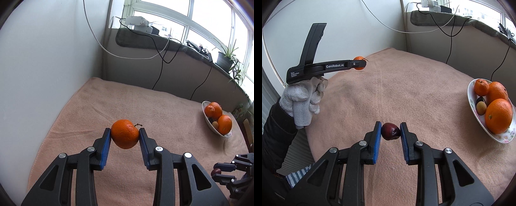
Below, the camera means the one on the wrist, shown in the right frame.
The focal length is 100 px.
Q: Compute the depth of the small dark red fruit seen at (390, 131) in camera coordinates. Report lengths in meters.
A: 0.109 m
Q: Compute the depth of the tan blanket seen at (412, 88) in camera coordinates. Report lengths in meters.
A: 0.227 m
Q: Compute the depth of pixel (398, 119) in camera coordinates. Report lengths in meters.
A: 0.178 m
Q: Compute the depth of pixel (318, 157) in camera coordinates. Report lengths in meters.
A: 0.137 m
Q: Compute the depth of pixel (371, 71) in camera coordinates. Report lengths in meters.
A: 0.312 m
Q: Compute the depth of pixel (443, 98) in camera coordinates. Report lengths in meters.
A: 0.190 m
